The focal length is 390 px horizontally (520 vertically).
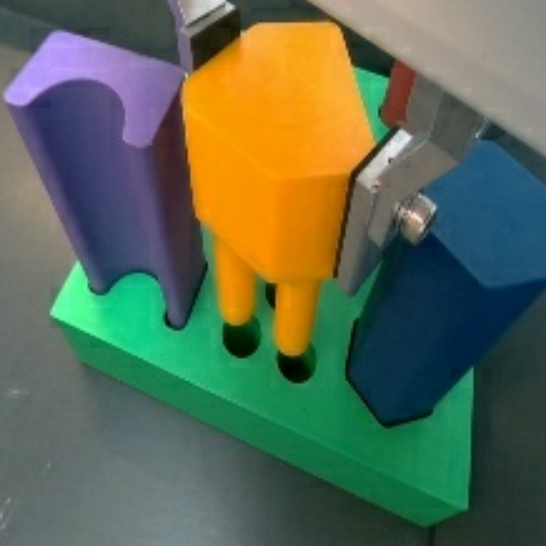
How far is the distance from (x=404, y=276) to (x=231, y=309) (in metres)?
0.09

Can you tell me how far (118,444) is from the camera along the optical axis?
9.28 inches

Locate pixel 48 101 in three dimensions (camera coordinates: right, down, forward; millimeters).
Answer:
(-85, -49, 144)

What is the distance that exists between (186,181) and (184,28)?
0.168ft

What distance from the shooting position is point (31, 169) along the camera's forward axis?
1.049ft

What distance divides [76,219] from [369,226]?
0.456ft

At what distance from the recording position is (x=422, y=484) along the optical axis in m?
0.19

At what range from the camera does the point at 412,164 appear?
0.10 metres

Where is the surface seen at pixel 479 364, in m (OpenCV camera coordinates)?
(0.129, 0.043, 0.247)

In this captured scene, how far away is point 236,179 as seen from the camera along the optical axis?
4.96 inches

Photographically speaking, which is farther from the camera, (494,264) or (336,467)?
(336,467)

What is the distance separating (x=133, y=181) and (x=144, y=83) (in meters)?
0.03

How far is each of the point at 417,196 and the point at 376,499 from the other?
162 millimetres

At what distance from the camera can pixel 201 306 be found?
8.74 inches

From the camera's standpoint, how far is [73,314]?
0.21 meters

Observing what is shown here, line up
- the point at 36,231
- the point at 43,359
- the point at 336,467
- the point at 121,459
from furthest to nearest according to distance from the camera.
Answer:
the point at 36,231 → the point at 43,359 → the point at 121,459 → the point at 336,467

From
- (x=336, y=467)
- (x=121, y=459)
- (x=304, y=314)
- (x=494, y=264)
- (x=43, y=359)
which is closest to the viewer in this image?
(x=494, y=264)

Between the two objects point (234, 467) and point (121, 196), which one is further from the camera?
point (234, 467)

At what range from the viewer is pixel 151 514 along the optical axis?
0.22 metres

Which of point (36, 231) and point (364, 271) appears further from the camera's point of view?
point (36, 231)

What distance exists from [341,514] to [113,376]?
0.505 feet

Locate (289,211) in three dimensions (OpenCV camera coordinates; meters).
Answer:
(0.005, -0.014, 0.121)

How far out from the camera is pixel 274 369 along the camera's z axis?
0.688 ft
